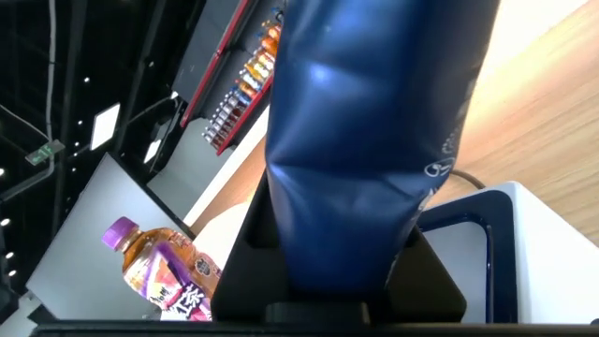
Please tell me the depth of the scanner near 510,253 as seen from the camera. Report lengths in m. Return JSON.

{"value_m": 0.109}

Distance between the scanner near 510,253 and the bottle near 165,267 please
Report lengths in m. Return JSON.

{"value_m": 0.271}

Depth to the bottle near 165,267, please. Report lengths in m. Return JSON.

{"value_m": 0.283}

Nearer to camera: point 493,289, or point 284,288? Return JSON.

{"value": "point 284,288"}

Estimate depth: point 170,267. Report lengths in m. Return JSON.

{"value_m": 0.284}

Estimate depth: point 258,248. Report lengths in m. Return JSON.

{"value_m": 0.078}

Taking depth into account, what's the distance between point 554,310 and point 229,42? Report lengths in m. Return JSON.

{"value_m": 2.369}

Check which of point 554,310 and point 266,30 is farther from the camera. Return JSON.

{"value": "point 266,30"}

